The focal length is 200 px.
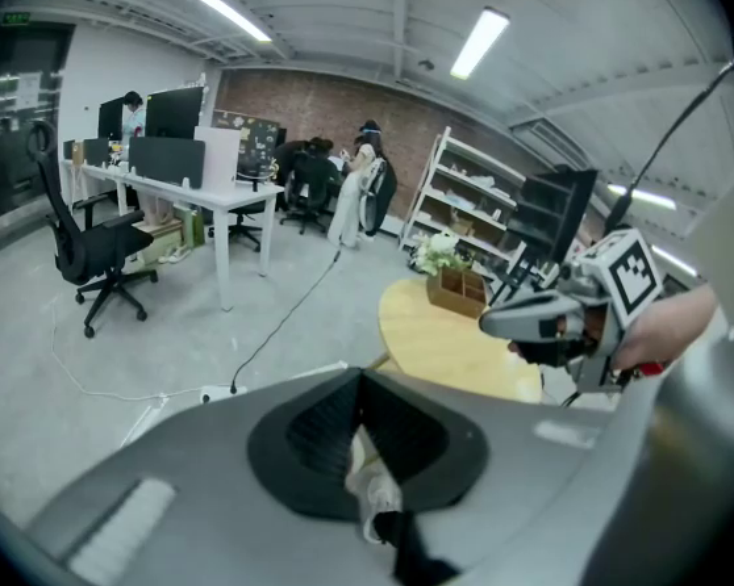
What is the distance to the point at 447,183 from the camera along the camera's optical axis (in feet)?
9.81

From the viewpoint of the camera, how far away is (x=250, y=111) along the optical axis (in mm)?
2531

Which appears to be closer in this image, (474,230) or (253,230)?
(253,230)

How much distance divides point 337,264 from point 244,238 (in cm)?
110.6

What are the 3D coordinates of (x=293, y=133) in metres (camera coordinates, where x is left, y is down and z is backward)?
(1.321, -2.903, -2.804)

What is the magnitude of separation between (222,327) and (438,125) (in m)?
4.08

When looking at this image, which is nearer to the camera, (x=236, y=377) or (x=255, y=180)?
(x=236, y=377)

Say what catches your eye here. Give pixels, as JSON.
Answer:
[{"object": "black swivel chair", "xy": [92, 252]}]

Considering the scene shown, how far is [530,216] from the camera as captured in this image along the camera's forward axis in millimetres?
1648

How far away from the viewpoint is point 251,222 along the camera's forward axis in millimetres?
2241

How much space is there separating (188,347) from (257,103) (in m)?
4.38

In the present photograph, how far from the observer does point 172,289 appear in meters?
1.07

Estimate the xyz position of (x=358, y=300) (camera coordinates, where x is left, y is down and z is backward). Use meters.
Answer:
(0.076, 0.066, -1.783)

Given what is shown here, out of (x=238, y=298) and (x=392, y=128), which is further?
(x=392, y=128)

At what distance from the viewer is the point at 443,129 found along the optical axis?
2648mm

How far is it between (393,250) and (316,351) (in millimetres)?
2324

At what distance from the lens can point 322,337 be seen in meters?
1.32

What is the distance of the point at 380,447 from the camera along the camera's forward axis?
0.318 feet
